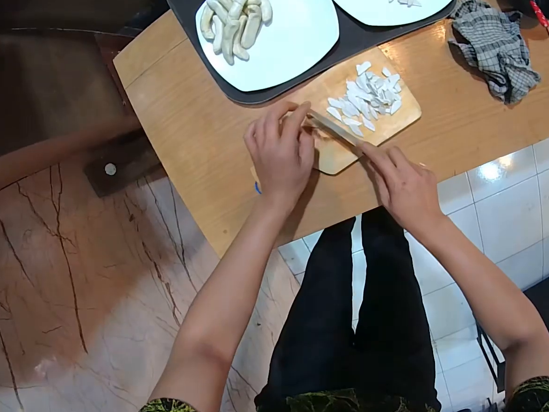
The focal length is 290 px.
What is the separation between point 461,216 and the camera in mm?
1069

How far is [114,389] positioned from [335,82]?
648 mm

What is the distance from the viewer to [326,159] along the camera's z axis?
1.555ft

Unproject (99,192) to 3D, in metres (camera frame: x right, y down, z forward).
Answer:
(-0.392, -0.039, 0.555)

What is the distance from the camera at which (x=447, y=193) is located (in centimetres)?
105.1

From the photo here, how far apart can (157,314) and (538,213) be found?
61.98 inches

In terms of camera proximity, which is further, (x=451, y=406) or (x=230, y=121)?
(x=451, y=406)

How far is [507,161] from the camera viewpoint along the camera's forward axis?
36.76 inches

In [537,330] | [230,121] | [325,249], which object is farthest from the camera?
[325,249]

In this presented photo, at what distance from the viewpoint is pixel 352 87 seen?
0.42 metres

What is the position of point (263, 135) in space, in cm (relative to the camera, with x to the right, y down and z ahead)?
(-1.7, -9.9, 39.7)

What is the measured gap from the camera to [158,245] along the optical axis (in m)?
0.67

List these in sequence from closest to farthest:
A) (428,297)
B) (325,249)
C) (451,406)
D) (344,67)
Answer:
1. (344,67)
2. (325,249)
3. (428,297)
4. (451,406)

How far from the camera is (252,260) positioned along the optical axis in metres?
0.41

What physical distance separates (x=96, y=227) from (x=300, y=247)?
923 millimetres

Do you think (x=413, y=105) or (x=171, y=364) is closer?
(x=171, y=364)

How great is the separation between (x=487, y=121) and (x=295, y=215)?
40.9 centimetres

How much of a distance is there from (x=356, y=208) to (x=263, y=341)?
23.10 inches

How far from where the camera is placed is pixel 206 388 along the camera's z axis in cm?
26.6

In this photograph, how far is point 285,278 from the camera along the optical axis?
123.3 centimetres

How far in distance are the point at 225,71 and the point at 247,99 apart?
197 millimetres

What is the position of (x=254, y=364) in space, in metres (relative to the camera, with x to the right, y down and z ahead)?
(-0.073, 0.472, 0.768)

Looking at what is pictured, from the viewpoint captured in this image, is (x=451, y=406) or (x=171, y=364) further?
(x=451, y=406)
